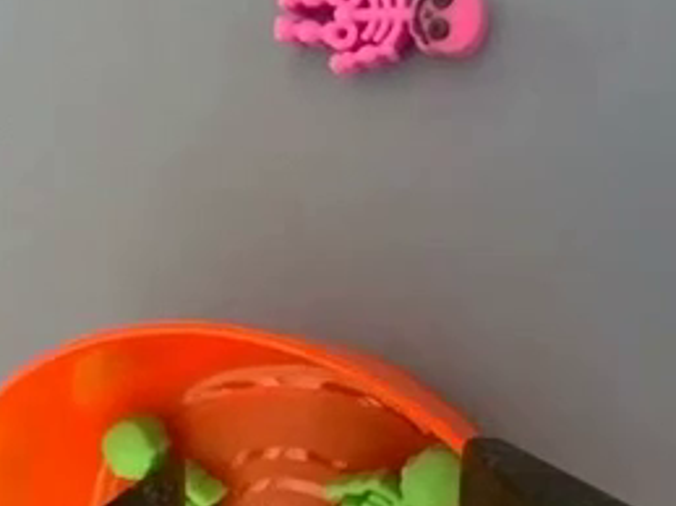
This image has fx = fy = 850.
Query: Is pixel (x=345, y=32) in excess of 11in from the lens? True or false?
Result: false
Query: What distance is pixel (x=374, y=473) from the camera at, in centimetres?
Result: 15.7cm
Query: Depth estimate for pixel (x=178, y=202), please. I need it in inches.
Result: 6.8in
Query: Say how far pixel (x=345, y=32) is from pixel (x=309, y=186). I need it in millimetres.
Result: 30mm
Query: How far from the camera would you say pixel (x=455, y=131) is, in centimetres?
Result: 15.6cm
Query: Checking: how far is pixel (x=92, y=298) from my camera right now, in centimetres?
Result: 18.0cm
